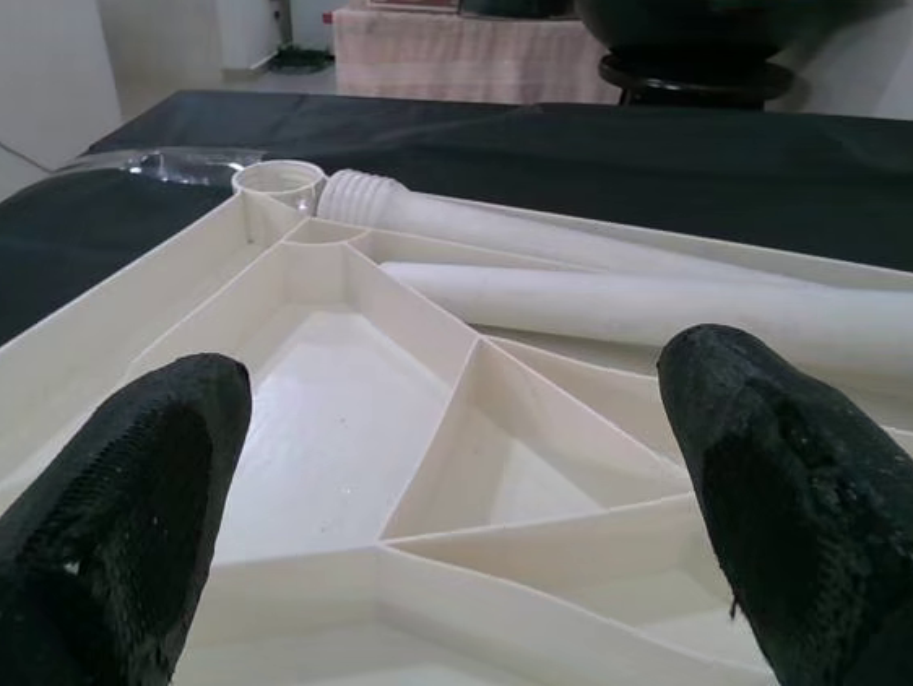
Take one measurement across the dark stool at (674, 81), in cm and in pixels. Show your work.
Actual span ≈ 23.4 cm
Edge pixels: (603, 78), (787, 88)
Span in the image = sqrt((787 - 603)^2 + (88 - 78)^2) = 184 px
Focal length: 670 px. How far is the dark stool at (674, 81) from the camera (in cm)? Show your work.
Depth = focal length * actual span / span in the image = 670 * 23.4 / 184 = 85.2 cm
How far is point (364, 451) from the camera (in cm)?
24.0
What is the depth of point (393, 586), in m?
0.176
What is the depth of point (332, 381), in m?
0.277
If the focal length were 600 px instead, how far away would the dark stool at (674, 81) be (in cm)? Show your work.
Depth = focal length * actual span / span in the image = 600 * 23.4 / 184 = 76.3 cm
